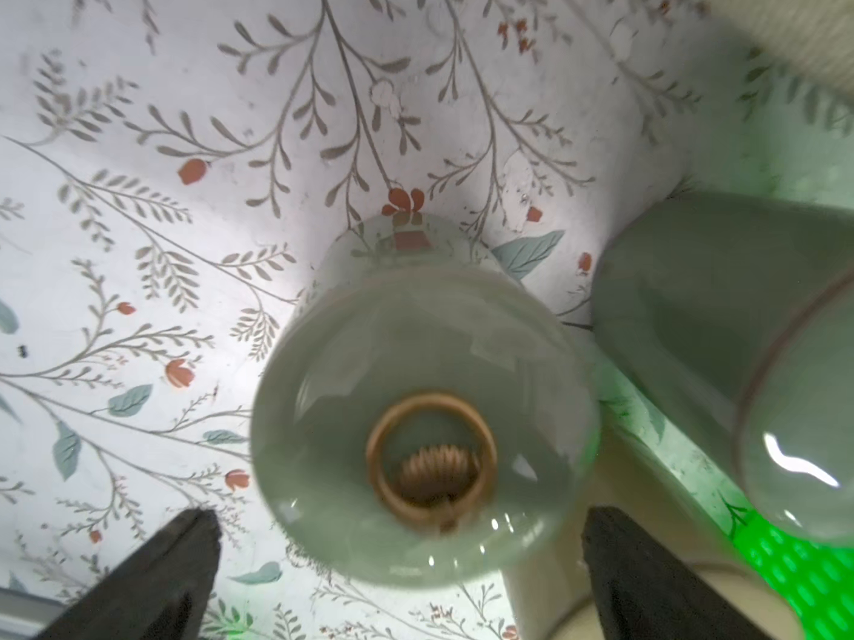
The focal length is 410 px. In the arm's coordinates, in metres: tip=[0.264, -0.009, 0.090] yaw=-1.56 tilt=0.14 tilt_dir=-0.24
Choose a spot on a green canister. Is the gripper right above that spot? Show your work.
Green canister: pixel (817, 335)
Going straight down, the gripper lands at: (408, 357)
Offset right in the picture ≈ 0.083 m
Offset up in the picture ≈ 0.044 m
Picture right, in the arm's axes = (cos(yaw), sin(yaw)) = (cos(-1.56), sin(-1.56)) = (0.011, -1.000)
Picture up, in the arm's axes = (-sin(yaw), cos(yaw)) = (1.000, 0.011)
Move = offset right · picture right + offset up · picture up = 0.083 · (0.011, -1.000) + 0.044 · (1.000, 0.011) = (0.045, -0.083) m
Goal = tip + move = (0.264, -0.009) + (0.045, -0.083) = (0.309, -0.092) m
Length of the move = √(0.045² + (-0.083)²) = 0.094 m
Lined up (within 0.02 m)? 0.094 ≥ 0.02, so no
